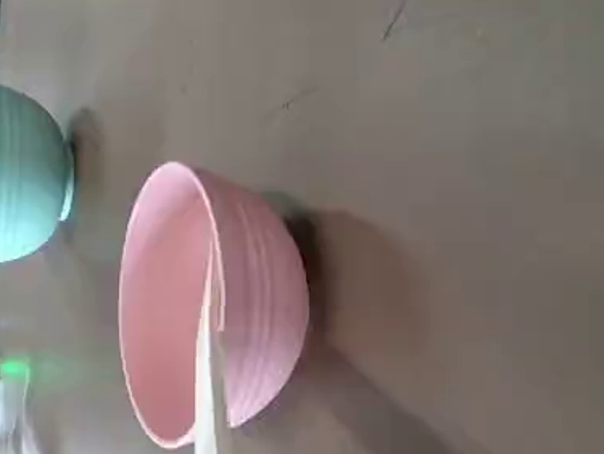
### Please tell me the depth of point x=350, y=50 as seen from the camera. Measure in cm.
25.8cm

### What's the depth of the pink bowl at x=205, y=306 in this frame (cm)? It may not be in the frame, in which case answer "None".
21.1cm

